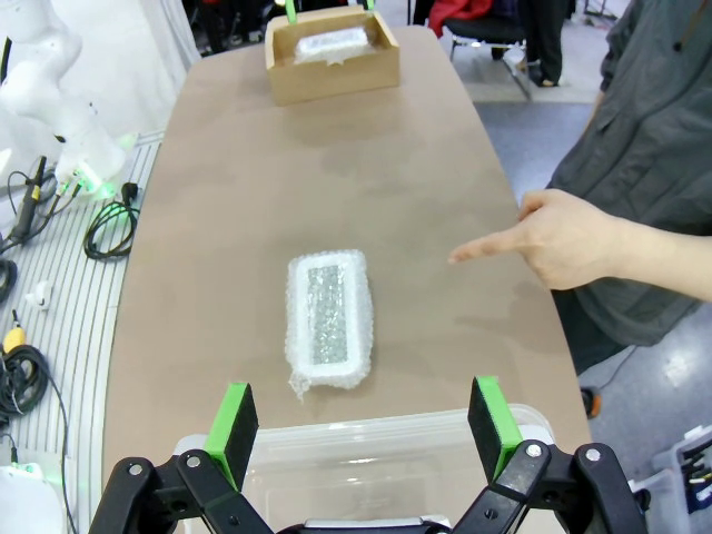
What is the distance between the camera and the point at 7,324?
67.4 centimetres

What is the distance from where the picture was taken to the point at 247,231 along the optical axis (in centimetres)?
57.2

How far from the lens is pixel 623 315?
1.730 feet

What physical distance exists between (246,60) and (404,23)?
80.64 inches

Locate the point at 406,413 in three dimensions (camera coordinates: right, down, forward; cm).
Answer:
(5.5, 15.2, 42.7)

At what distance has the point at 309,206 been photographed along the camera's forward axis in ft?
1.925

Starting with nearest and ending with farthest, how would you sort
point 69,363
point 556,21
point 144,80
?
point 69,363, point 144,80, point 556,21

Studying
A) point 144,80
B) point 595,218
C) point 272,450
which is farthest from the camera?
point 144,80

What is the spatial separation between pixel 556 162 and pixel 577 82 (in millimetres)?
938

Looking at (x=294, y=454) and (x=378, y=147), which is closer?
(x=294, y=454)

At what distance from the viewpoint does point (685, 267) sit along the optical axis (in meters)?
0.310

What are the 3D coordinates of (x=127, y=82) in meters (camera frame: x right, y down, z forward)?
(-1.154, -0.965, 1.651)

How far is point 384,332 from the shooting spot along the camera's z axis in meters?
0.479

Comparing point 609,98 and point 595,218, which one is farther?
point 609,98

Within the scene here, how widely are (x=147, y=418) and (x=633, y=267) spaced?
567mm

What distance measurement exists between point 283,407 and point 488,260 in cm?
31.8

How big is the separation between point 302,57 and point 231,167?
0.285 metres

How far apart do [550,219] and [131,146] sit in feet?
3.286

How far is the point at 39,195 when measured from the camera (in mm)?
830

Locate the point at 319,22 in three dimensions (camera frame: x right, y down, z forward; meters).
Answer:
(-0.079, -0.536, 0.747)

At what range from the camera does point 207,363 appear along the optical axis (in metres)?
0.474

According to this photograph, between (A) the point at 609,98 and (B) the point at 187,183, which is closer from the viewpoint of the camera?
(A) the point at 609,98

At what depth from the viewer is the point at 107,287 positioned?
2.316 ft
